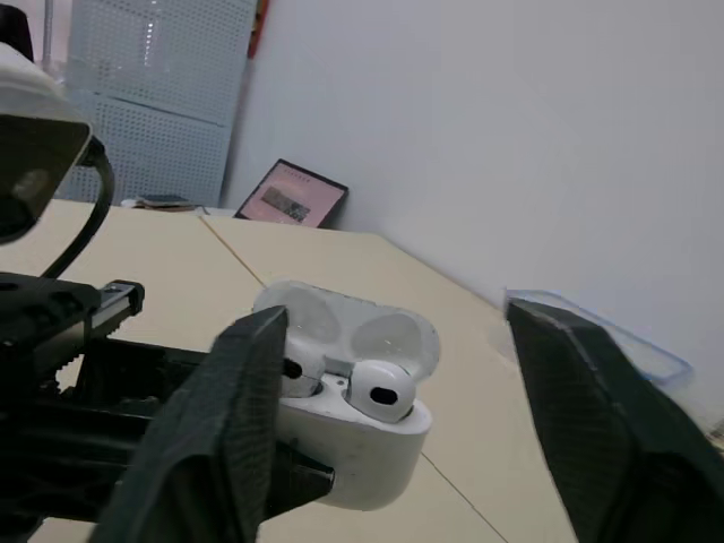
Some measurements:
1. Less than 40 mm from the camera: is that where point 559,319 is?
no
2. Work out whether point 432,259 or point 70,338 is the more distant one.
point 432,259
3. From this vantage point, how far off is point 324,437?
114 mm
